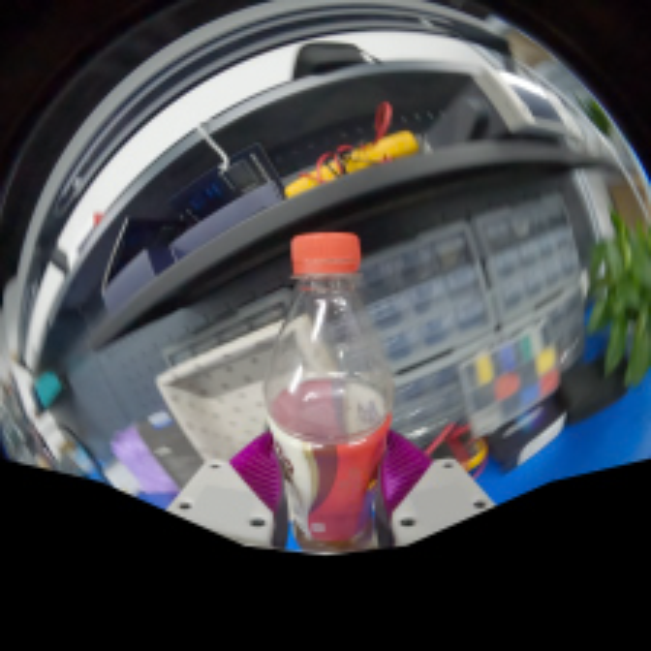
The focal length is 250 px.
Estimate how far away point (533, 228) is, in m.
0.299
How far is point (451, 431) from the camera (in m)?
0.373
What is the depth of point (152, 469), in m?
0.402
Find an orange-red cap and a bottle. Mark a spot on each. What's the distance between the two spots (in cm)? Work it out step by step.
Orange-red cap: at (315, 251), depth ≈ 9.0 cm
Bottle: at (329, 387), depth ≈ 8.8 cm
Difference across the image ≈ 4.9 cm
Depth difference = 9.0 - 8.8 = 0.2 cm
Total distance = sqrt(difference across the image^2 + depth difference^2) = sqrt(4.9^2 + 0.2^2) = 4.9 cm
